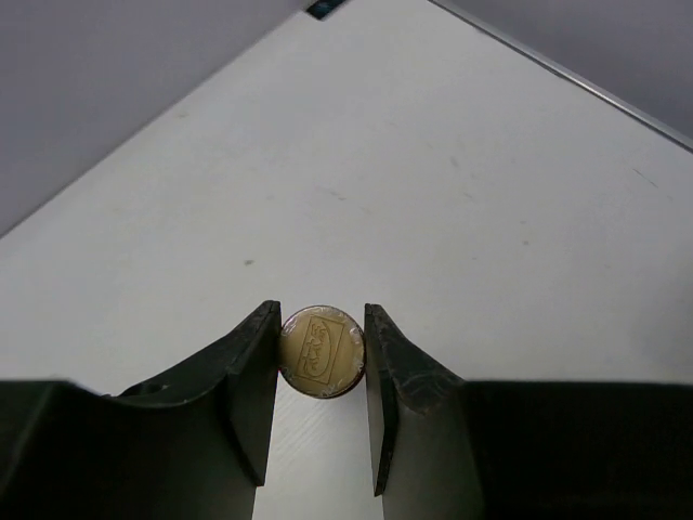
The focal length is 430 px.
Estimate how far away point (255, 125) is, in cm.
47.3
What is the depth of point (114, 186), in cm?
45.8
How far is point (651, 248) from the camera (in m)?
0.391
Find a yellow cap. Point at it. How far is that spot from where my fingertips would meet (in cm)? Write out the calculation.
Where the fingertips would meet: pixel (323, 312), depth ≈ 14.9 cm
Yellow cap: pixel (319, 350), depth ≈ 13.0 cm
Ahead = object depth - fingertip depth = 13.0 - 14.9 = -1.9 cm
Right of the fingertips ≈ 0.0 cm
Down from the fingertips ≈ 1.0 cm
Distance = √(ahead² + right² + down²) = √((-1.9)² + 0.0² + 1.0²) = 2.1 cm
